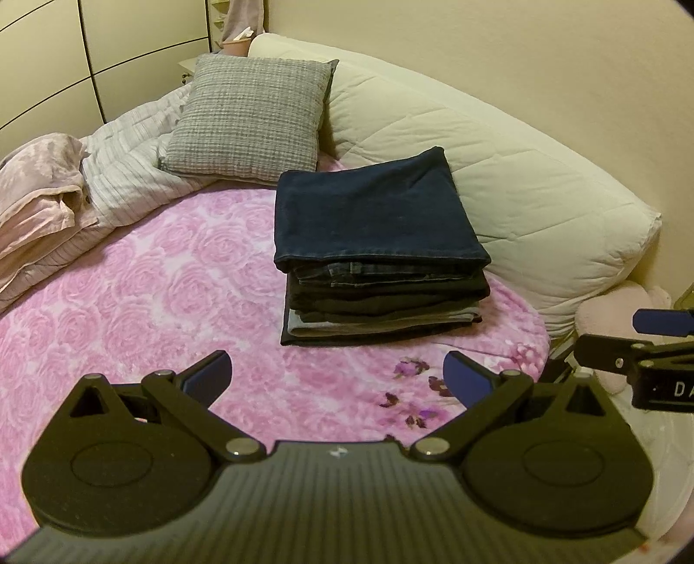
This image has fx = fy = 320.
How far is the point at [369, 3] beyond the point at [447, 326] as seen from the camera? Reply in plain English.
Something like 0.105 m.
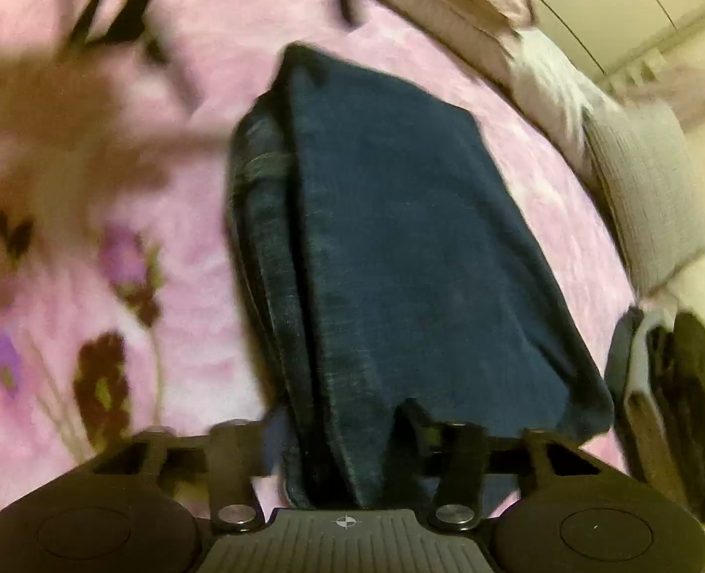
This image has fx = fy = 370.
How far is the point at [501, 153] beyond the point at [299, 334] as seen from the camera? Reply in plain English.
Something like 0.317 m.
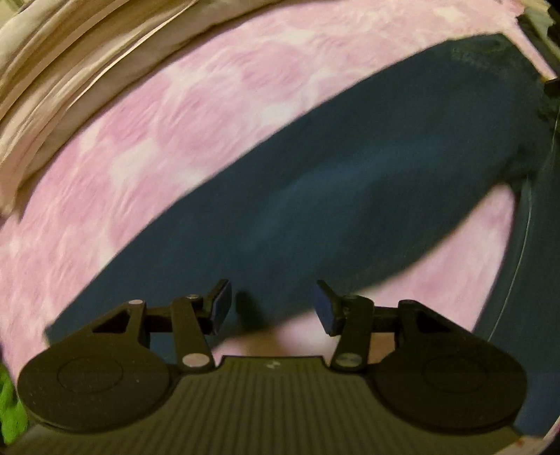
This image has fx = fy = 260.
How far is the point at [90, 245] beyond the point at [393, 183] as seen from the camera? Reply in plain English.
Something like 0.055 m.
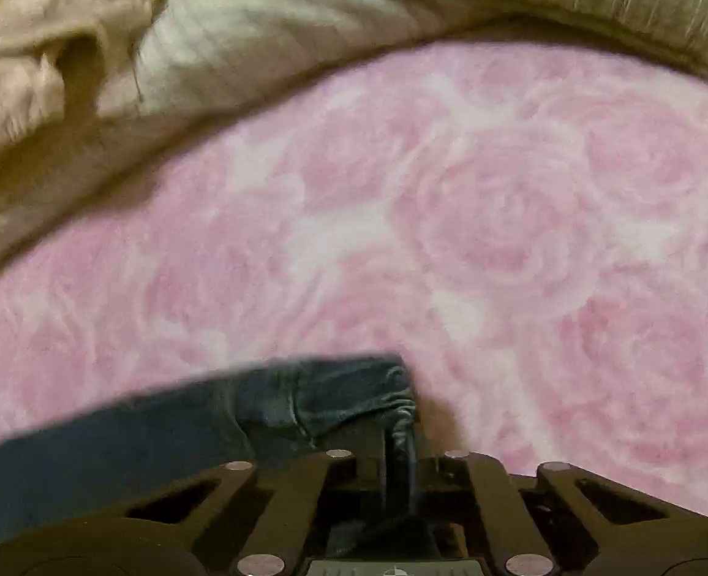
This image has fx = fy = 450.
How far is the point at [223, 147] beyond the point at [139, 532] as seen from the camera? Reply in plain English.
Something like 0.346 m.
